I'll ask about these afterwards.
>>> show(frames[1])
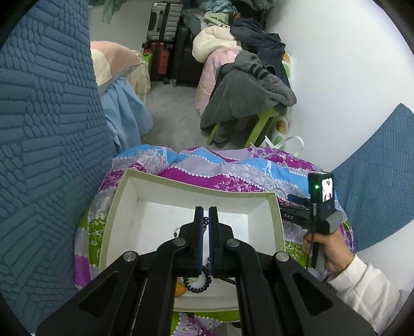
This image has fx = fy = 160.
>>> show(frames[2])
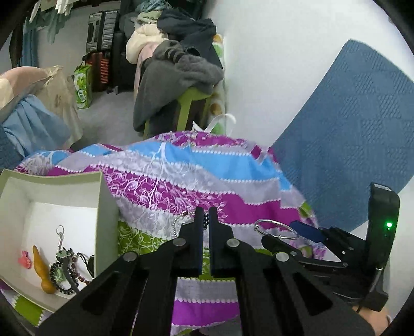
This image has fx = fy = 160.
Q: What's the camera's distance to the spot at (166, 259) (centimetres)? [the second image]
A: 6.3 centimetres
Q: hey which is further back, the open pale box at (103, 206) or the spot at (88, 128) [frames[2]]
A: the spot at (88, 128)
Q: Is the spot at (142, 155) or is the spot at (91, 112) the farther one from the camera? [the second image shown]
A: the spot at (91, 112)
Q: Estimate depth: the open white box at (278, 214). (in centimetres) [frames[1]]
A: 22.3 centimetres
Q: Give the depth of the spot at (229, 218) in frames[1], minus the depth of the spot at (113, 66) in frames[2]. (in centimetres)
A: -65.3 centimetres
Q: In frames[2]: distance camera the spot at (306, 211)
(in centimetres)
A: 32.6 centimetres
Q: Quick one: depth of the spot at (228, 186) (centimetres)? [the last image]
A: 32.1 centimetres
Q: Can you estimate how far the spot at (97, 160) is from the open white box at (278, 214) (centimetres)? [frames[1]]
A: 30.7 centimetres
